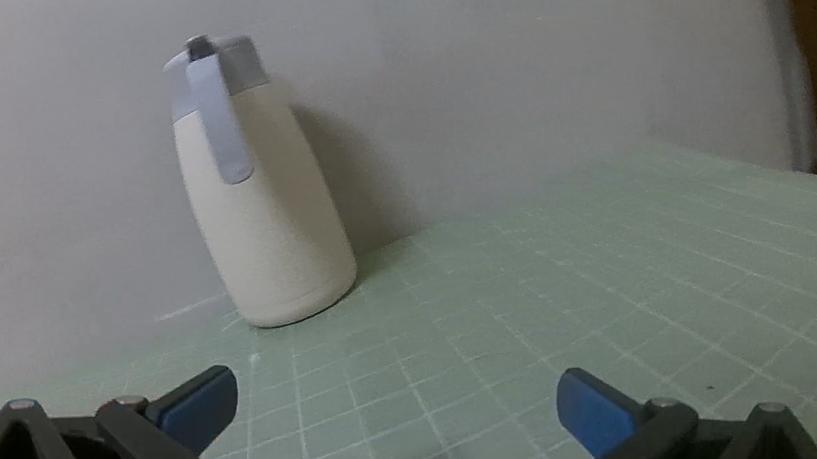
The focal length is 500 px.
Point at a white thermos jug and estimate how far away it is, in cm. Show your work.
Pixel: (275, 236)
Opposite edges: (190, 202), (312, 152)
Size in the image = sqrt((312 - 190)**2 + (202 - 152)**2) = 132 px
Actual size ~ 12.0 cm
Depth = focal length * actual size / size in the image = 500 * 12.0 / 132 = 45.5 cm
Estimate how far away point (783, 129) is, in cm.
67.7
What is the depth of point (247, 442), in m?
0.290
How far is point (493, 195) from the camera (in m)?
0.590
